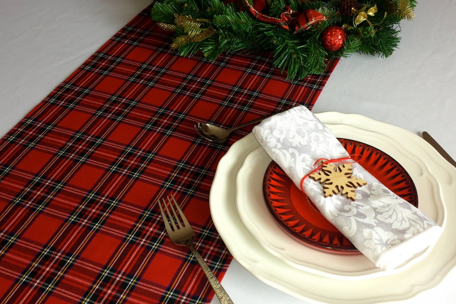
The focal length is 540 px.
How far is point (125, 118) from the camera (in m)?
0.756
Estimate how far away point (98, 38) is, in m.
0.922
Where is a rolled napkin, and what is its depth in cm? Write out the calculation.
Location: (348, 215)
Edges: (266, 119), (417, 255)
Apparent size = √((417 - 266)² + (255 - 119)²) = 203 px
Real size ≈ 19.6 cm
Distance from the camera = focal length × real size / apparent size = 540 × 19.6 / 203 = 52.1 cm
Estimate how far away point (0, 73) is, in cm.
86.4
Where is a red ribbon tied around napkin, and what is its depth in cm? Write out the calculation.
Location: (326, 162)
Edges: (300, 180), (359, 154)
Apparent size = √((359 - 300)² + (180 - 154)²) = 64 px
Real size ≈ 6.6 cm
Distance from the camera = focal length × real size / apparent size = 540 × 6.6 / 64 = 55.7 cm
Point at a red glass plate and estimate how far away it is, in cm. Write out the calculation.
Location: (311, 216)
Edges: (276, 218), (405, 170)
Apparent size = √((405 - 276)² + (218 - 170)²) = 138 px
Real size ≈ 14.0 cm
Distance from the camera = focal length × real size / apparent size = 540 × 14.0 / 138 = 54.8 cm
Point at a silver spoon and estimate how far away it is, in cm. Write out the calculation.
Location: (220, 131)
Edges: (197, 134), (272, 114)
Apparent size = √((272 - 197)² + (134 - 114)²) = 78 px
Real size ≈ 10.1 cm
Distance from the camera = focal length × real size / apparent size = 540 × 10.1 / 78 = 69.9 cm
